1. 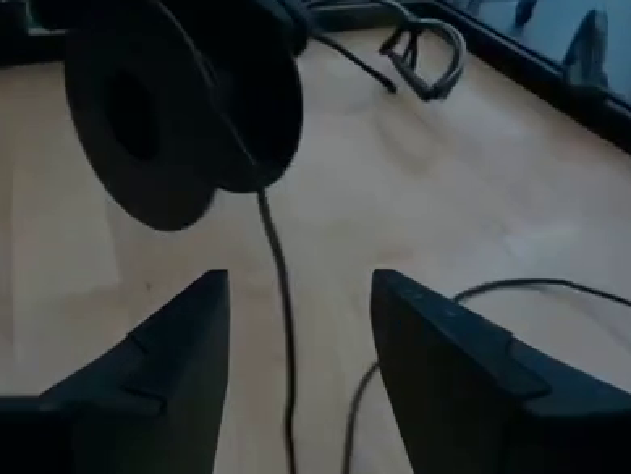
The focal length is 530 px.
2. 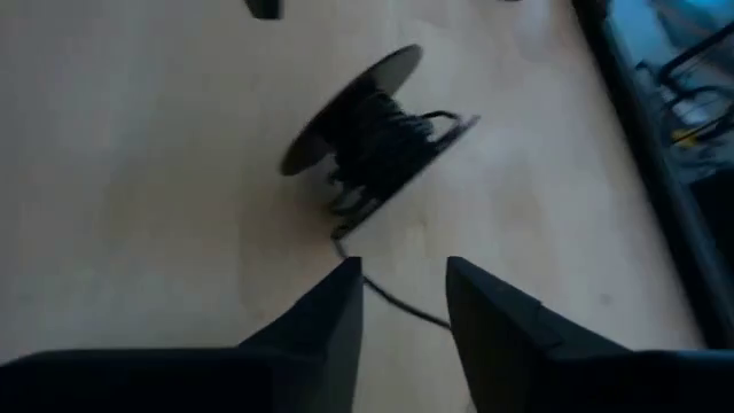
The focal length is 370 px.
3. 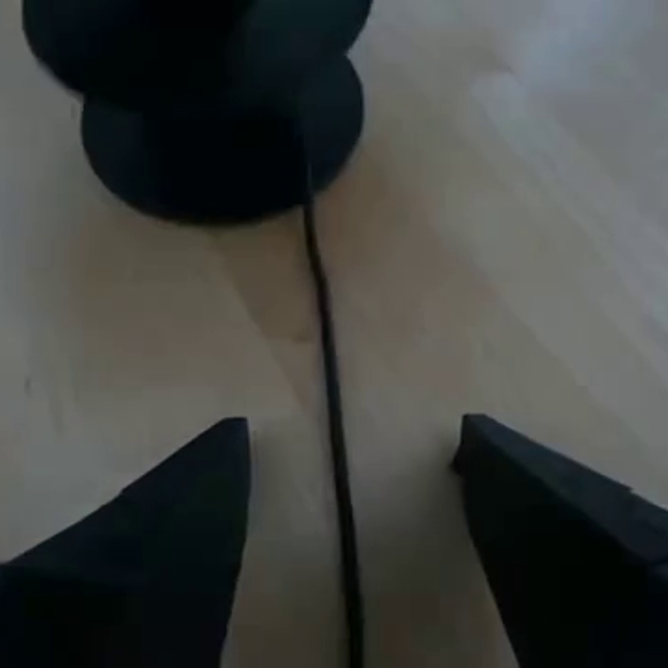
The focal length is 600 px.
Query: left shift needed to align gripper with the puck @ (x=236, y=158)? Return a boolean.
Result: True
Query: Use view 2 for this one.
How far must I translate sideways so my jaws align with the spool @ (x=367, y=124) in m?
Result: 0.012 m to the left.
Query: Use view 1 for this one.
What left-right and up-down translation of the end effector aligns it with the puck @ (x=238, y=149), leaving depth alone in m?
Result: 0.013 m to the left / 0.019 m up.
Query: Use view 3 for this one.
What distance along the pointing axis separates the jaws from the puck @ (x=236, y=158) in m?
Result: Approximately 0.040 m.
